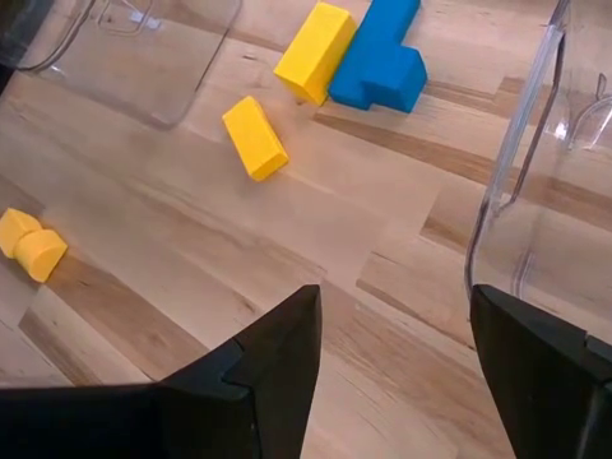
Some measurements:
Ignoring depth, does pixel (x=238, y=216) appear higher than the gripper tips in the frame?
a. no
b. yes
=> b. yes
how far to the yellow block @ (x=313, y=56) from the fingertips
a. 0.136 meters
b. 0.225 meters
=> b. 0.225 meters
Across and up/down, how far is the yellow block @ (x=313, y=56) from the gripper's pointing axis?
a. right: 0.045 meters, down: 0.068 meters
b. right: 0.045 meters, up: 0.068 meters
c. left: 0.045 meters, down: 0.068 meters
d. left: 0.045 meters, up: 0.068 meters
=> d. left: 0.045 meters, up: 0.068 meters
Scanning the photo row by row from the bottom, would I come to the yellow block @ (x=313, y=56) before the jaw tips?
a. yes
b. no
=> b. no
